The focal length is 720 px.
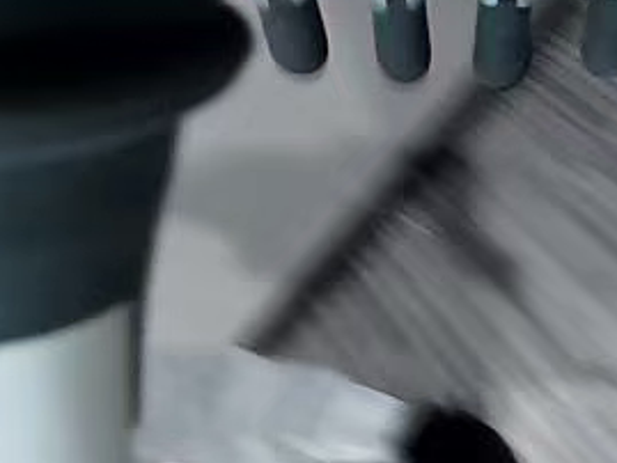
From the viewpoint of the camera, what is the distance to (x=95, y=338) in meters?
0.111

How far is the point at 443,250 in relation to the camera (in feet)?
2.896

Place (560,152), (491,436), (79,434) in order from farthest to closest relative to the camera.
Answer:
(560,152)
(491,436)
(79,434)

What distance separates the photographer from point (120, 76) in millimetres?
80

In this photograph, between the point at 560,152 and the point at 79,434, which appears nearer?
the point at 79,434

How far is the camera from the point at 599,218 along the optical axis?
782 millimetres

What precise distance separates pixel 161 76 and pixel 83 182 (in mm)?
17

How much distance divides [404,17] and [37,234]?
11.4cm

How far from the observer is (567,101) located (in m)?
0.824

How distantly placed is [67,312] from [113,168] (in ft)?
0.078

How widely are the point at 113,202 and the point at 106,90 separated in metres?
0.020

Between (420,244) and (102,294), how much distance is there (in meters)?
0.812

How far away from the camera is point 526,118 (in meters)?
0.851

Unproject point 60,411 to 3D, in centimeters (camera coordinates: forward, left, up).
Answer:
(12.4, 3.8, -2.8)

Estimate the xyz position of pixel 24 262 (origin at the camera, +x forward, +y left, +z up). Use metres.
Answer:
(0.094, 0.033, -0.004)

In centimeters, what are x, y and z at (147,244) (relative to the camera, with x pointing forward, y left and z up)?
(10.8, 2.2, -0.2)

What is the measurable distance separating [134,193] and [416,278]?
81.5cm

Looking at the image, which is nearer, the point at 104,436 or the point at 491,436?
the point at 104,436

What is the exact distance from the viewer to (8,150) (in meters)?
0.080

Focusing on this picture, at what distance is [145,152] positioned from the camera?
0.094m

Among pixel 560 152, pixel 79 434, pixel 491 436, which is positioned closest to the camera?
pixel 79 434

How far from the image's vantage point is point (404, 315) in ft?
2.929

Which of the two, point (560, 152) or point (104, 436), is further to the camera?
point (560, 152)
